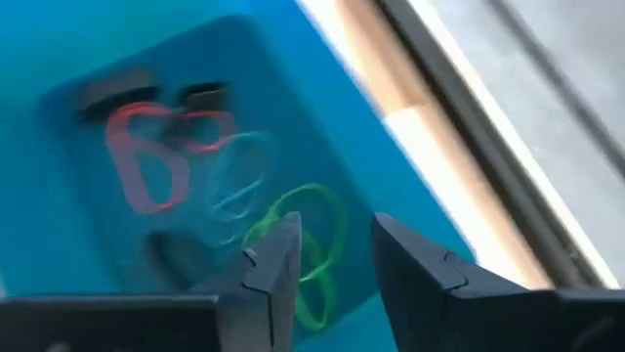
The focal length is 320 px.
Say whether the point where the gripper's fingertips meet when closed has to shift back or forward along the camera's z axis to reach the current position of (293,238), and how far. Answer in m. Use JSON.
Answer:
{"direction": "back", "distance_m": 0.025}

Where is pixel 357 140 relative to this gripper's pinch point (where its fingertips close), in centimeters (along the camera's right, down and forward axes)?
(1.8, -3.9, 8.4)

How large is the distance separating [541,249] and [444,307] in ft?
0.668

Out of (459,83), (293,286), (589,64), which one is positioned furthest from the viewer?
(589,64)

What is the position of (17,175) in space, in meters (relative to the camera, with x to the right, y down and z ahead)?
(-0.186, 0.001, 0.199)

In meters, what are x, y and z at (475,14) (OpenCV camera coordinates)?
(0.729, -0.711, 1.403)

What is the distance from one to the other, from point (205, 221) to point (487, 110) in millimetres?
213

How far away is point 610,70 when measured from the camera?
4.494ft

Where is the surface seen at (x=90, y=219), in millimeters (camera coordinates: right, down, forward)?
(-140, 29, 200)

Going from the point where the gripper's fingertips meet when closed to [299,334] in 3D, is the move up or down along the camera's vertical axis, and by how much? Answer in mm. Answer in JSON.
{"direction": "down", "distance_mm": 78}

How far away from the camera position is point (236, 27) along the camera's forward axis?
0.809 ft

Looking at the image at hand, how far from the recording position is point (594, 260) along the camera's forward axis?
0.211 metres

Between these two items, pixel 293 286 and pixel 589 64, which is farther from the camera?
pixel 589 64

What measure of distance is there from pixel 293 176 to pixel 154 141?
9.7 centimetres

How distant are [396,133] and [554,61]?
1569 millimetres

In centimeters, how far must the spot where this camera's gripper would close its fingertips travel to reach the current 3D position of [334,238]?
10.2

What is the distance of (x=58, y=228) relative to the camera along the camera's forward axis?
0.195 meters

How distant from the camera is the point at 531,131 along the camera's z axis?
1.253 metres

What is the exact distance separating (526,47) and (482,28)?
8.10 inches

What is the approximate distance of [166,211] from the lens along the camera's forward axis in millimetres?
204

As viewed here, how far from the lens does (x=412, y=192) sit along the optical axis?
0.169m

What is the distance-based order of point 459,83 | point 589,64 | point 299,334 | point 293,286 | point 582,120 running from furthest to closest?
point 589,64 → point 582,120 → point 459,83 → point 299,334 → point 293,286

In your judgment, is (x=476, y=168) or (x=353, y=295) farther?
(x=476, y=168)

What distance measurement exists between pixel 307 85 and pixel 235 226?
0.344 ft

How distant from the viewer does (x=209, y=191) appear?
0.210m

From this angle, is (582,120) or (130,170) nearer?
(130,170)

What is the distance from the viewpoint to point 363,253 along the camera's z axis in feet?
0.681
